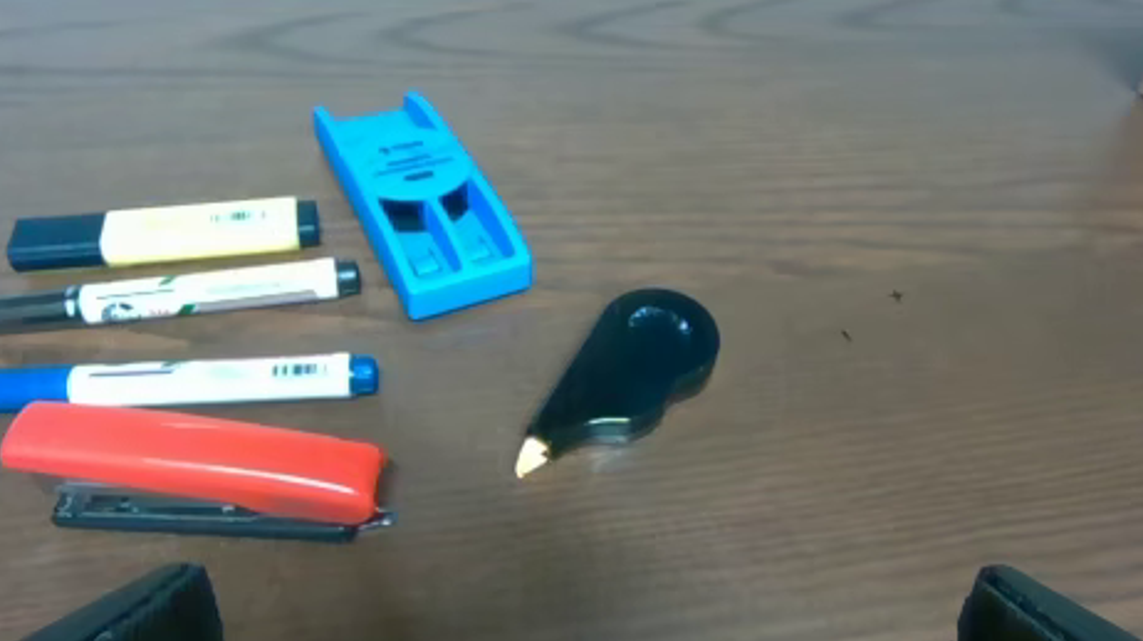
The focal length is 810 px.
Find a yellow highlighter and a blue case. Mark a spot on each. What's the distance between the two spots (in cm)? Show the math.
Yellow highlighter: at (139, 236), depth ≈ 32.0 cm
Blue case: at (431, 211), depth ≈ 33.2 cm
Offset across the image ≈ 11.6 cm
Depth offset = 33.2 - 32.0 = 1.2 cm
Distance = sqrt(offset across the image^2 + depth offset^2) = sqrt(11.6^2 + 1.2^2) = 11.7 cm
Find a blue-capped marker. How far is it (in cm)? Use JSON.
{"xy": [293, 377], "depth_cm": 27.7}
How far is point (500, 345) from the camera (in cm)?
31.2
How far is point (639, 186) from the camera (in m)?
0.393
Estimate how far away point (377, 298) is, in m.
0.325
